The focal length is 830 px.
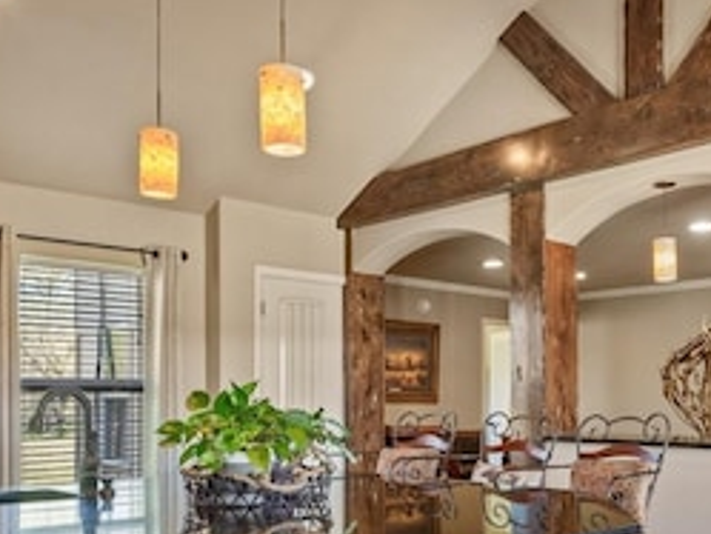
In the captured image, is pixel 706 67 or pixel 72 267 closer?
pixel 706 67

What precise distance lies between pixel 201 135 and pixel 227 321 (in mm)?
1155

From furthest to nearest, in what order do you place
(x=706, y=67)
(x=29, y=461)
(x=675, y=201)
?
(x=675, y=201) > (x=29, y=461) > (x=706, y=67)

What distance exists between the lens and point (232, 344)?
555cm

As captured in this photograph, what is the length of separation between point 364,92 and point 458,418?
207 inches

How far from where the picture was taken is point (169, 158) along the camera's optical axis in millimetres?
3292

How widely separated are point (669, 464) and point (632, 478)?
3.88 feet

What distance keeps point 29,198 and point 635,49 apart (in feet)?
11.4

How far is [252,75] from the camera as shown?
4890mm

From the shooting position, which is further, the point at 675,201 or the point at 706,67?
the point at 675,201

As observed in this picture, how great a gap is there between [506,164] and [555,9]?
0.86m

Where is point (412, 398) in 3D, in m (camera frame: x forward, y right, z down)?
(9.21, 0.67, 1.49)

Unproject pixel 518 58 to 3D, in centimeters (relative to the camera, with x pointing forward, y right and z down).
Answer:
(488, 96, -117)

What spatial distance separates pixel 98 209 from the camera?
5.46 m

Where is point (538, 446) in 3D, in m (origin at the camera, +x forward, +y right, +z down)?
(4.23, 0.98, 0.96)

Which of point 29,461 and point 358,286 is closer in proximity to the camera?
point 29,461

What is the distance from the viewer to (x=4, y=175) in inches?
203

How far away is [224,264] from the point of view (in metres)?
5.56

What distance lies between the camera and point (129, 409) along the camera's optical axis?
17.5 feet

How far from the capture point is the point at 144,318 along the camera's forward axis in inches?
215

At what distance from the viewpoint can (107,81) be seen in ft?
15.5

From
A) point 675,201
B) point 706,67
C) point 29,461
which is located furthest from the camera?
point 675,201

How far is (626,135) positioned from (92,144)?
2893 millimetres
